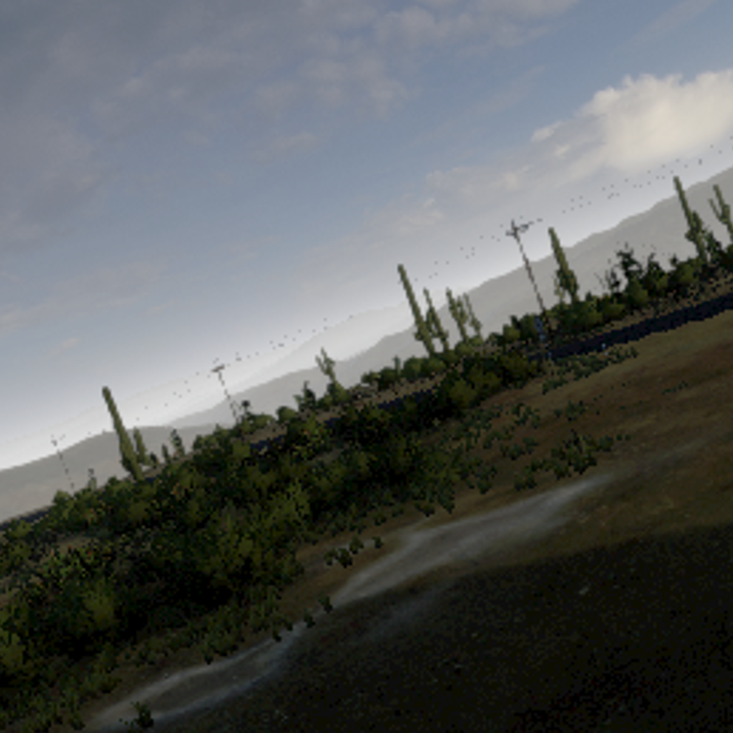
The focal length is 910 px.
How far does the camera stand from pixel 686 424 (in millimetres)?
19705

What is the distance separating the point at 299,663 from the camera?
572 inches

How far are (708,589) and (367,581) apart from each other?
363 inches

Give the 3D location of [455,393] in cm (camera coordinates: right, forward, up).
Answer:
(393, 3728, -115)

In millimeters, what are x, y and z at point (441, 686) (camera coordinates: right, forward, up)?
(965, 10757, -3772)

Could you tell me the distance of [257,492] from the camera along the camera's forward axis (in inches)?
1388

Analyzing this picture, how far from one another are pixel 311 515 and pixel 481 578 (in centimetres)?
1394

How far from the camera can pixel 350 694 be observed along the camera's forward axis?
11.9 m

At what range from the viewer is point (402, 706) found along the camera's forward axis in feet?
35.2

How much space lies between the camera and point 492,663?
10766mm

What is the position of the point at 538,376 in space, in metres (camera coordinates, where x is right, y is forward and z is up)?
(7.64, 38.59, -0.48)

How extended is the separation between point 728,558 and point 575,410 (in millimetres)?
16903

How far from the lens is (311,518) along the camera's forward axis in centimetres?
2778

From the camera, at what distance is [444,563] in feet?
55.3

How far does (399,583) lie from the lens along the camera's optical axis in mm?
16868

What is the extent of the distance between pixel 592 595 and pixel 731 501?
3041mm

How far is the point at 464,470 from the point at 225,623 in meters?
8.55
